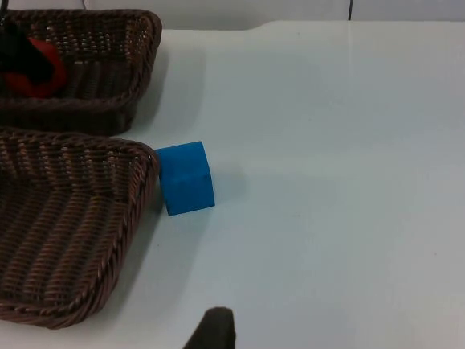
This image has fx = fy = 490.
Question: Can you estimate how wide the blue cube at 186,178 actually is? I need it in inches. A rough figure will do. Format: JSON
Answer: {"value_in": 2}

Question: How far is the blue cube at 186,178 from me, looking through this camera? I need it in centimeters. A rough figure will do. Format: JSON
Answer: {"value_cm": 47}

